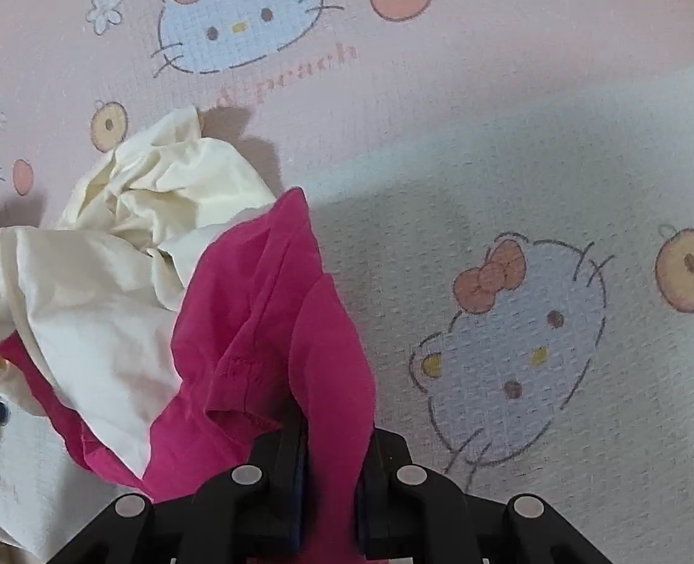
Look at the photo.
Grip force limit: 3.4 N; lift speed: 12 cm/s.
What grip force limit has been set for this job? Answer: The grip force limit is set to 3.4 N.
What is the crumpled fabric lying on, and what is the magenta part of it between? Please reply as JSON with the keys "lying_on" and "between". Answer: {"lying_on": "a pastel surface with a cartoon print", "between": "the two black gripper fingers"}
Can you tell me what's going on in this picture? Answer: A black two-fingered gripper is at a crumpled cream and magenta piece of fabric, which lies on a pastel surface printed with cartoon cats.
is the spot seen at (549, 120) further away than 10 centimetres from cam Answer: yes
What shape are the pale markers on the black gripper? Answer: They are round, like small discs.
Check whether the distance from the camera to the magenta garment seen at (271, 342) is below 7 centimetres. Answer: no
